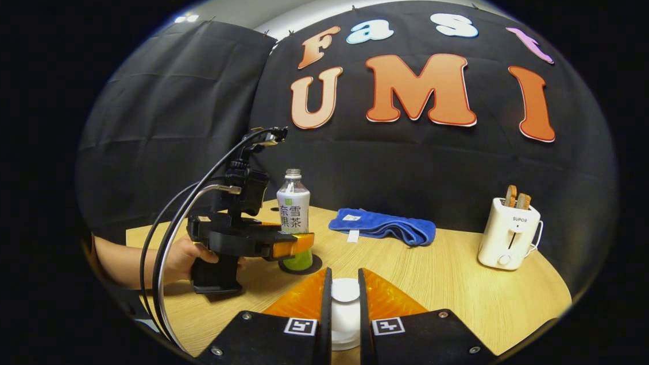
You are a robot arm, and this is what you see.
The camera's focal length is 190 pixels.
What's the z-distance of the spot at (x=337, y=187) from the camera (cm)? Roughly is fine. 68 cm
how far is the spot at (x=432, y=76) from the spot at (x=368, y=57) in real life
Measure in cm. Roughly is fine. 26 cm
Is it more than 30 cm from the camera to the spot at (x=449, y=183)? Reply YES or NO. YES
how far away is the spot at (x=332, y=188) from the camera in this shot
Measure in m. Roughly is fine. 0.69 m
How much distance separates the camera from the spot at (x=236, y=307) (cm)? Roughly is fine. 20 cm
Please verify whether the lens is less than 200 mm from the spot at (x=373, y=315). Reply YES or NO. YES
